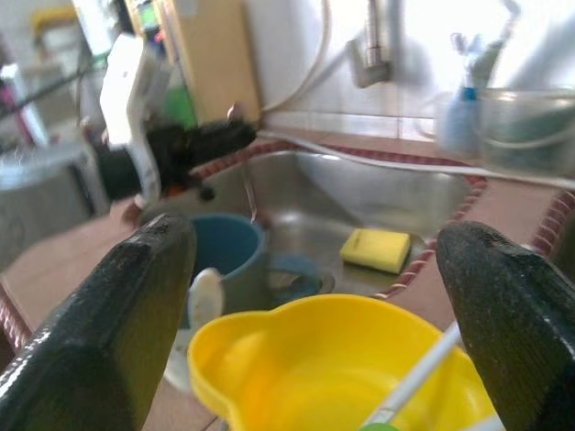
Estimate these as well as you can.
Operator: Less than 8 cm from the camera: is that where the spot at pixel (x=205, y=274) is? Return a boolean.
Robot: false
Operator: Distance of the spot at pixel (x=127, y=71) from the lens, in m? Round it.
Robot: 0.25 m
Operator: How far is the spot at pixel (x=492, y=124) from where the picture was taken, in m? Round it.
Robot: 0.41 m
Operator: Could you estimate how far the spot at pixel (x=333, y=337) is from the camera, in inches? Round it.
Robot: 8 in
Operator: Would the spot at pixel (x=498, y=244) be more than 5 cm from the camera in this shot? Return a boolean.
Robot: true
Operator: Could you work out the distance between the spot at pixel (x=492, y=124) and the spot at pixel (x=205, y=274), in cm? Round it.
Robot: 38 cm
